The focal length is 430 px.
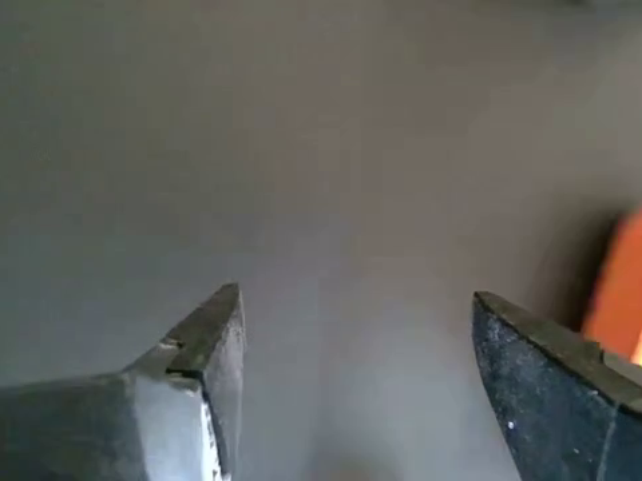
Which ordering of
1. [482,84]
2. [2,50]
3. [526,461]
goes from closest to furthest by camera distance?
1. [526,461]
2. [2,50]
3. [482,84]

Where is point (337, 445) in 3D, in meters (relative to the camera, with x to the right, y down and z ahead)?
(0.009, 0.112, 0.234)

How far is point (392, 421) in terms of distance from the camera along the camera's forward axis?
23.9 cm

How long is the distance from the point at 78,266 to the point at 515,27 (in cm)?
25.3

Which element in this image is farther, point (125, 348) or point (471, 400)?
point (471, 400)

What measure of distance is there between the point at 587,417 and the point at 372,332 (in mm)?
173

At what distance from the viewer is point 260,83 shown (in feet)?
0.684

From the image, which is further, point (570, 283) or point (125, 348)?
point (570, 283)

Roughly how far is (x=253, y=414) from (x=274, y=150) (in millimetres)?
135

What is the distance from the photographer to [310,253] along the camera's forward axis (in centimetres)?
22.1

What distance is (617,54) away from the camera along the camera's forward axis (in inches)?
9.53

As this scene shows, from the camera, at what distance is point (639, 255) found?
0.763 feet

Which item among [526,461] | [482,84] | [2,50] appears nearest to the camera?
[526,461]

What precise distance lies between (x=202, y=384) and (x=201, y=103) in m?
0.167

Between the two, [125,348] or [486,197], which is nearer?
[125,348]

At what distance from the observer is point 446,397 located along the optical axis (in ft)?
0.799

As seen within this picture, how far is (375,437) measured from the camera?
238mm

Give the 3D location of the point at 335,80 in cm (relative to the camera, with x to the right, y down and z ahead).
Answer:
(0.7, -7.9, 21.5)

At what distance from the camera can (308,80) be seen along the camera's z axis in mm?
212

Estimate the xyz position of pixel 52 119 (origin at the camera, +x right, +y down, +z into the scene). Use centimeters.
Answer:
(-11.8, -5.3, 19.4)

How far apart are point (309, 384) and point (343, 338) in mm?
29

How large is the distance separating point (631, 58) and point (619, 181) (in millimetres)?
72

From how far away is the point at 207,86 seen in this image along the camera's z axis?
8.05 inches
